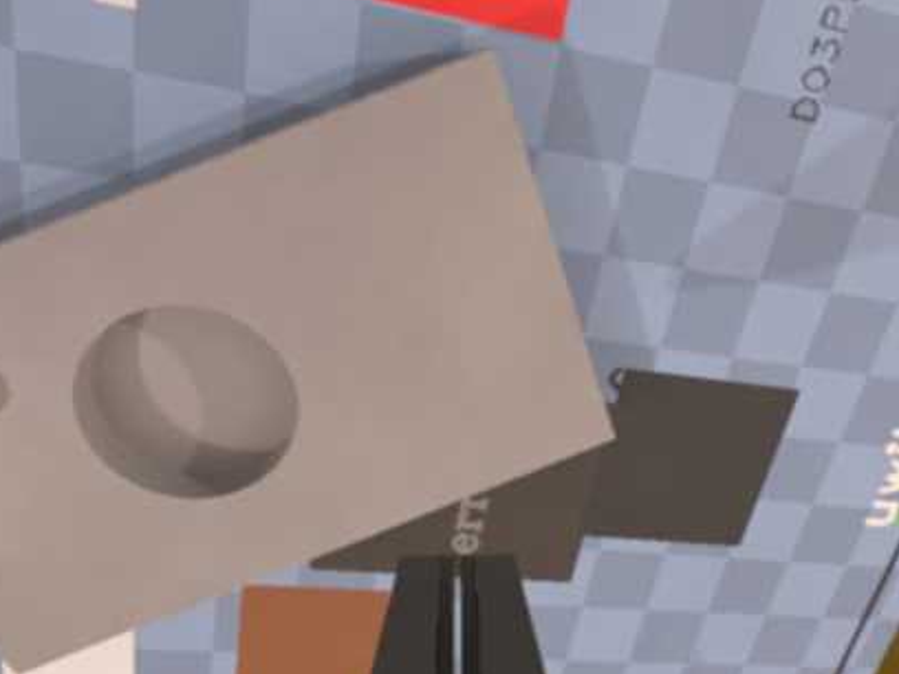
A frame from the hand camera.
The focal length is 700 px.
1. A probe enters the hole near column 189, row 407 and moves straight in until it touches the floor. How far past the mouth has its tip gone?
0.9 cm
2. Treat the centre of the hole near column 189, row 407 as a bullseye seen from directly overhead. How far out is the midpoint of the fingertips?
4.3 cm
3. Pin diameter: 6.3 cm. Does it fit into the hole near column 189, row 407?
no
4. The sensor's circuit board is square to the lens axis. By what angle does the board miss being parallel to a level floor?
21°
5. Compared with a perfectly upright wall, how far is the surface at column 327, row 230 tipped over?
90°
